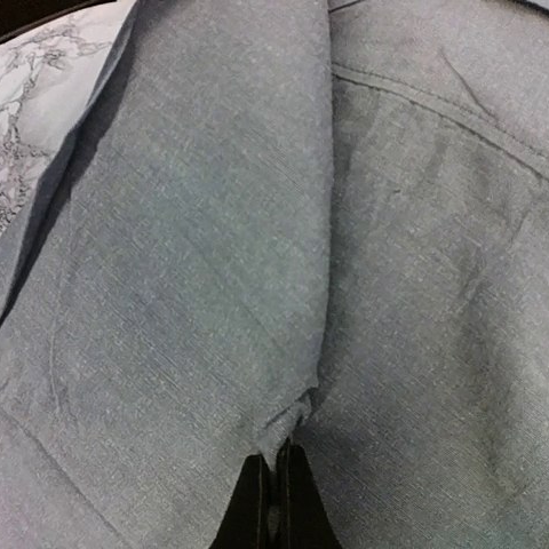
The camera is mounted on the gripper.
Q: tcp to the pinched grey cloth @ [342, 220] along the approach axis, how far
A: 0.054 metres.
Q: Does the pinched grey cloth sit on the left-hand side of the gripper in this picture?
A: No
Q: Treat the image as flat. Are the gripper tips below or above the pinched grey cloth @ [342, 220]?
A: In the image, the gripper tips are below the pinched grey cloth @ [342, 220].
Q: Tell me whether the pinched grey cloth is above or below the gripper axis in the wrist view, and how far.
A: Approximately 0.049 metres up.
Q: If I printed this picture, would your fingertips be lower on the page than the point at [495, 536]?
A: No.
